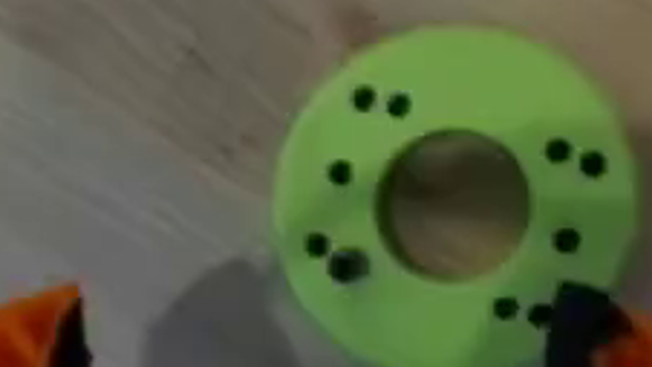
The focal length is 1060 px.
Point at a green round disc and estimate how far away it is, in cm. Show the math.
Location: (448, 79)
Edges: (320, 326), (582, 74)
Apparent size = sqrt((582 - 320)^2 + (326 - 74)^2) = 364 px
Real size ≈ 8.7 cm
Distance = focal length * real size / apparent size = 1060 * 8.7 / 364 = 25.3 cm
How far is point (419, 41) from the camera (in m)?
0.255
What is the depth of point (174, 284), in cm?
28.8
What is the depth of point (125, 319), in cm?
29.1
